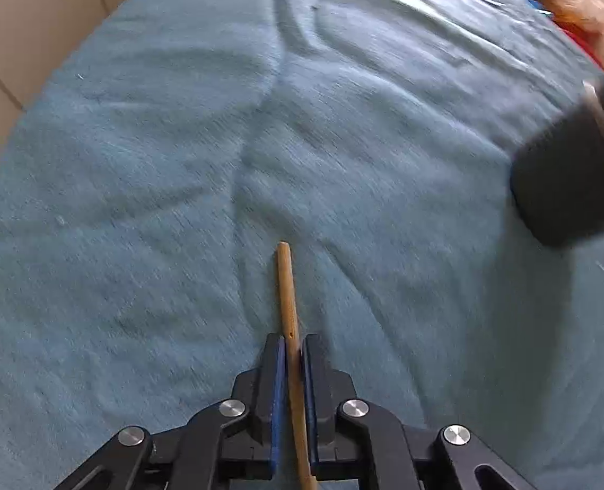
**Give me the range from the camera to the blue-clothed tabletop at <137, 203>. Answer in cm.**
12.7 cm

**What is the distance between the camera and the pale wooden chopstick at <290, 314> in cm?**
12.4 cm

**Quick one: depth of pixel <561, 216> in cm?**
13.3 cm

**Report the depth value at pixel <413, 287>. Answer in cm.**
13.8 cm

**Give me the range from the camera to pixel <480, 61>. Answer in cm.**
18.9 cm

